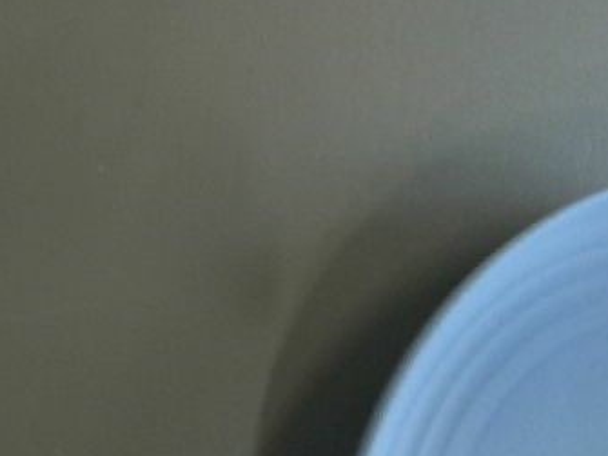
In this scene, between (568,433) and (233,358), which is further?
(568,433)

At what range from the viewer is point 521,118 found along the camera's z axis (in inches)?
9.34

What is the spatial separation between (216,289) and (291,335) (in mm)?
23

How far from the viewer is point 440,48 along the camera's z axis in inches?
8.96

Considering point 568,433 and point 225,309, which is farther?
point 568,433

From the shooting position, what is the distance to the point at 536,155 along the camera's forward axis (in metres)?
0.239

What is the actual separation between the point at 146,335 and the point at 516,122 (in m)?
0.116

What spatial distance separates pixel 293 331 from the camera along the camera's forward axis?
21.7 centimetres

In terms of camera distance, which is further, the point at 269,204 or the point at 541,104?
the point at 541,104

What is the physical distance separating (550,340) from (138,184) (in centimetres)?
12.0

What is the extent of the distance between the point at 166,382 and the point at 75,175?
54mm

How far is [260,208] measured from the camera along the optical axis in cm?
21.3

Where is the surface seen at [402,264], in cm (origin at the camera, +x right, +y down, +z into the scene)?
(2.6, 1.0, 22.7)

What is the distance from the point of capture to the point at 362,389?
0.736 feet

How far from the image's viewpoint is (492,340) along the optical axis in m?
0.225

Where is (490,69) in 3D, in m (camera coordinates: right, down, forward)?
(0.052, -0.044, 0.233)

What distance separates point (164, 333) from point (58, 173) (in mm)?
46

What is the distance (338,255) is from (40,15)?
0.094m

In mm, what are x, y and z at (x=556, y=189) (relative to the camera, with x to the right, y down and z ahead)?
(72, -11, 242)

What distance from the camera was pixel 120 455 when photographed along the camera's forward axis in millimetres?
205

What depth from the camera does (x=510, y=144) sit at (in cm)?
23.6
